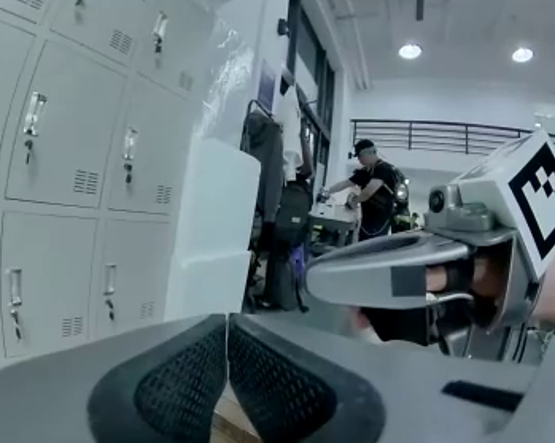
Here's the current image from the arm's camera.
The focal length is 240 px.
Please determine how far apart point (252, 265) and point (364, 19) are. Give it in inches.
About 232.1 in, straight-line.
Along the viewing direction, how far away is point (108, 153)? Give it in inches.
23.5 in, roughly.
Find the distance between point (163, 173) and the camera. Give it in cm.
Around 80.9 cm.
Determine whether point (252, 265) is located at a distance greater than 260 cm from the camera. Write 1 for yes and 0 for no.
0
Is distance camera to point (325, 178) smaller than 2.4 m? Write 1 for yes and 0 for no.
0
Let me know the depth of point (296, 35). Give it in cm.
Approximately 345.7 cm.
